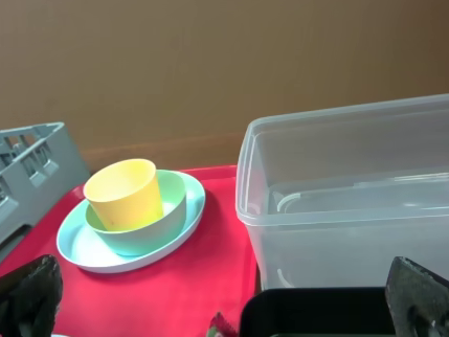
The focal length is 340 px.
Query: Would someone who claims the pale blue plate at (84, 249) lies left of the image centre be mistaken?
Result: No
Query: Nudging the yellow cup sideways with fingers on its left side in the camera's view: toward the gripper or away from the gripper?
Result: Toward the gripper
Query: Viewed in portrait after a clockwise quarter-turn, does the pale green bowl at (137, 242) lie toward the bottom or top?
Result: Top
Query: If this photo were rotated 180 degrees, would the yellow cup end up left of centre?
Result: No
Query: Does dragging the pale green bowl at (137, 242) leftward take it away from the middle of the image?
Result: Yes
Query: If one arm comes in from the left edge of the photo and another from the right, which arm is nearer to the pale blue plate at (84, 249), left or right?
Result: Left
